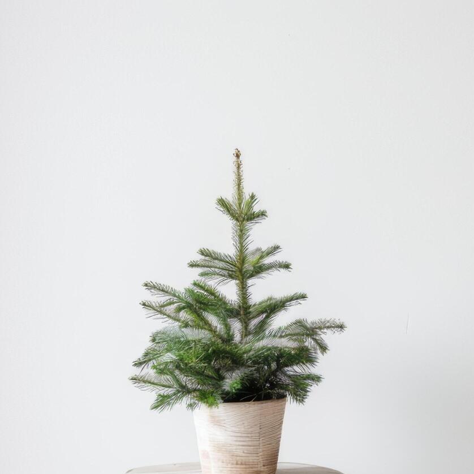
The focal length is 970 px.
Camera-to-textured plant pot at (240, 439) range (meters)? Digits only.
1.33
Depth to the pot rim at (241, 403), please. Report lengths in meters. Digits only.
1.32
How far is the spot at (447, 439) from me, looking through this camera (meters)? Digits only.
1.64
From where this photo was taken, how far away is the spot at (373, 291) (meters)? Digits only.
1.65
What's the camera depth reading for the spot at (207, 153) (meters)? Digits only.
1.66
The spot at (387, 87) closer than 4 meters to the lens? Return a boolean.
true
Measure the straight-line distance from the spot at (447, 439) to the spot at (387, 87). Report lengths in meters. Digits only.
0.61
